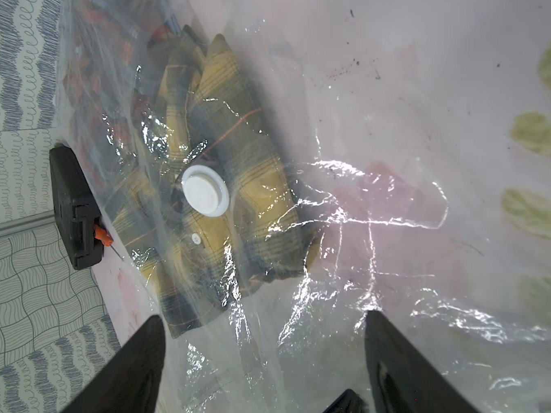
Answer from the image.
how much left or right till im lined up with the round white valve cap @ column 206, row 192 left 5.3 centimetres
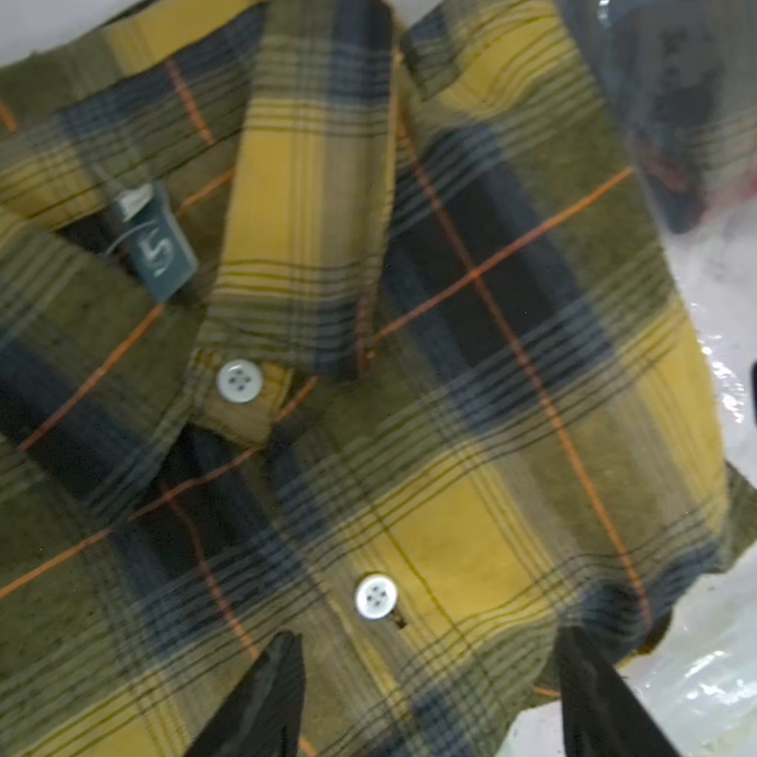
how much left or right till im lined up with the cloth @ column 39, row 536 left 10.9 centimetres
